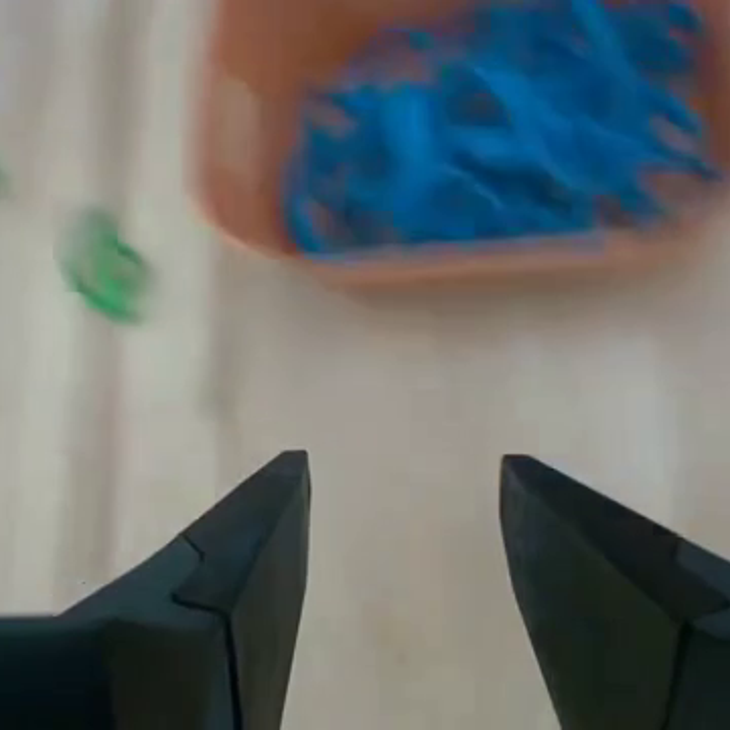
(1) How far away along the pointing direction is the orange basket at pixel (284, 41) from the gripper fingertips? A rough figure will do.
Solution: About 14 cm.
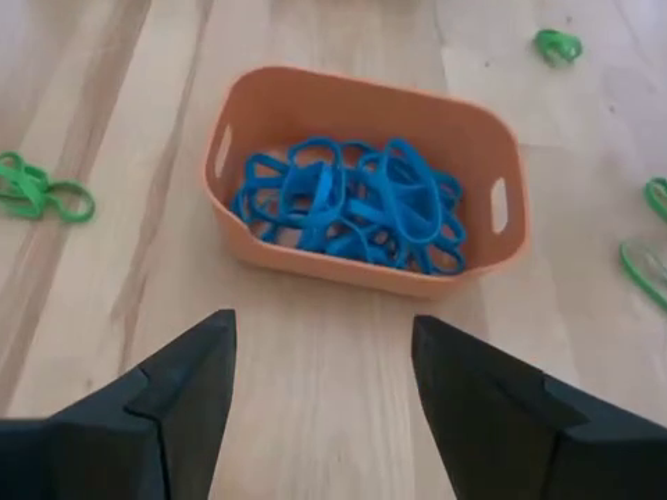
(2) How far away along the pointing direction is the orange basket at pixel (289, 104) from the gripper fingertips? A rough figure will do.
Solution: About 18 cm.
